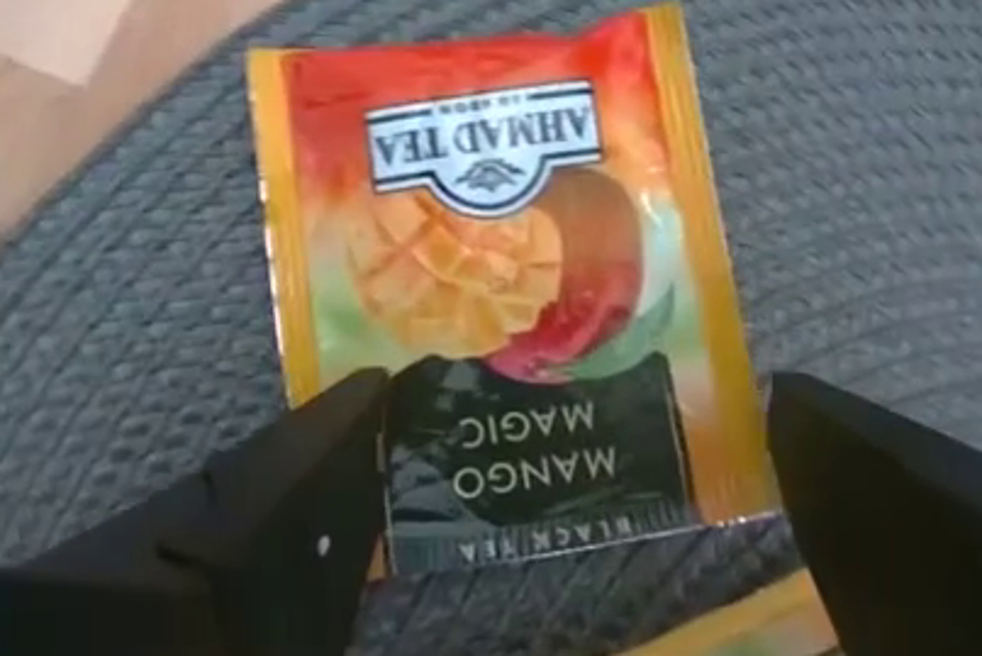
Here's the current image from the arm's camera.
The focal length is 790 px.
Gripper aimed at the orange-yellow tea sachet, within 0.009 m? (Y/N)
N
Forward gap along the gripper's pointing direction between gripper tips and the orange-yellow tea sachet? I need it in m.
0.008
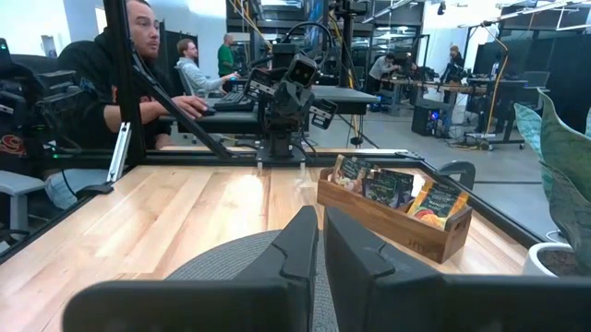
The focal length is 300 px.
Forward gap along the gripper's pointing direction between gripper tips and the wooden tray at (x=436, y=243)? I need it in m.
0.244
